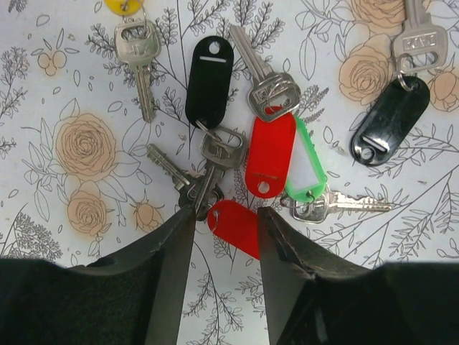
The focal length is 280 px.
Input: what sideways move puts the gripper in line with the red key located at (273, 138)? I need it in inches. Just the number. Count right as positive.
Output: 1.0
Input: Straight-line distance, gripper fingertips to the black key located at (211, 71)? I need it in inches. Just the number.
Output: 2.9
